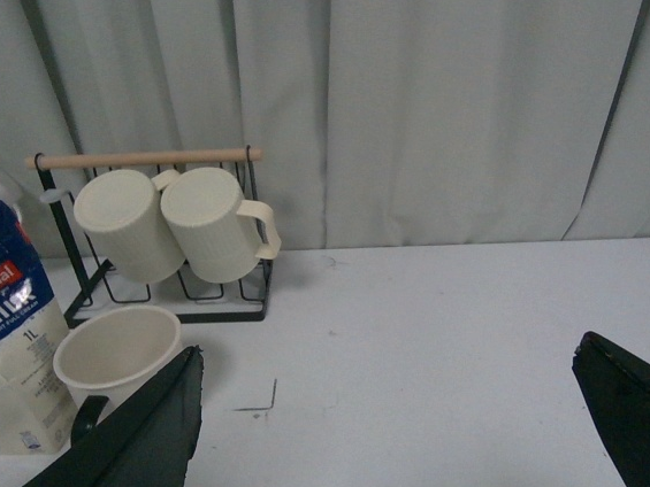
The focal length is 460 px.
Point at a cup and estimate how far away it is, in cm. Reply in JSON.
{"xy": [120, 350], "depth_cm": 40.4}
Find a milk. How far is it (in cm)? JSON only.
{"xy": [5, 333], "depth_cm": 32.0}
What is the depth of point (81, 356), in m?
0.368
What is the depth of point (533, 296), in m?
0.541
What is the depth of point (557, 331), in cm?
49.0
